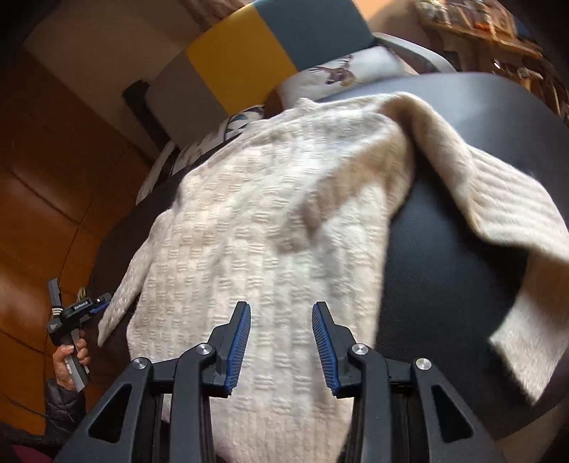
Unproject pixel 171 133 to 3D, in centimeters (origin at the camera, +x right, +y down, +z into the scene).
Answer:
(-58.8, -62.4, 96.2)

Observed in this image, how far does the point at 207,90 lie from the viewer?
0.769 m

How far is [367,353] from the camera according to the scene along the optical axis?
69mm

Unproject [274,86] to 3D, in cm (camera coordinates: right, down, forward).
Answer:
(-2.1, -68.6, 74.2)

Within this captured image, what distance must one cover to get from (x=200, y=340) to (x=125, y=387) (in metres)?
0.149

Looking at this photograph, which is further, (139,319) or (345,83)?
(345,83)

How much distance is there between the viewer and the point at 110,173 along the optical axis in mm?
1083

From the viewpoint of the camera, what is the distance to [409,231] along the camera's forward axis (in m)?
0.166

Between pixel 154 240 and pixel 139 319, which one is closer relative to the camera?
pixel 139 319

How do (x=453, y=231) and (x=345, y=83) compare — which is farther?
(x=345, y=83)

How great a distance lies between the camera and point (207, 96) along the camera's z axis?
2.601 feet

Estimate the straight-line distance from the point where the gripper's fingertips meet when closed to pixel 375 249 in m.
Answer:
0.082

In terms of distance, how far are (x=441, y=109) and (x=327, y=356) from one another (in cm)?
34.7

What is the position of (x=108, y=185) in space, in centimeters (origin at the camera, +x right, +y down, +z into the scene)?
(-112.8, -41.6, 107.0)

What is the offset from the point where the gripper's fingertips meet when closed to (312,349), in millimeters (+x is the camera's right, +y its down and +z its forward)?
(22, 33, 10)

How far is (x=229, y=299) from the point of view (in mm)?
190

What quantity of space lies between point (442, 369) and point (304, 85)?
2.623 ft

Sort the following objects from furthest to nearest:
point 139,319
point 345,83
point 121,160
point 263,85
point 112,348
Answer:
1. point 121,160
2. point 263,85
3. point 345,83
4. point 112,348
5. point 139,319

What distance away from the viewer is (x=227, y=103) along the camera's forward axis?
0.824m

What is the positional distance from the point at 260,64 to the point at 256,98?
165mm

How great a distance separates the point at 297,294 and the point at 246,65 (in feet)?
3.138

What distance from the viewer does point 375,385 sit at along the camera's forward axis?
0.172ft

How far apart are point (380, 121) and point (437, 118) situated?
6.6 cm

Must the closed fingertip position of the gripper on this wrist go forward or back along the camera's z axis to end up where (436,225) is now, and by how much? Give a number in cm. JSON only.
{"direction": "forward", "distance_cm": 2.4}

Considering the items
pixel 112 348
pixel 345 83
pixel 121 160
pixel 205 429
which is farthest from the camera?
pixel 121 160

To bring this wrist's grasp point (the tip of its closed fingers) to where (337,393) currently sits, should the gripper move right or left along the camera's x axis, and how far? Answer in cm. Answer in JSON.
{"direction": "right", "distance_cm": 1.8}

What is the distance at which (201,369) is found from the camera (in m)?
0.062
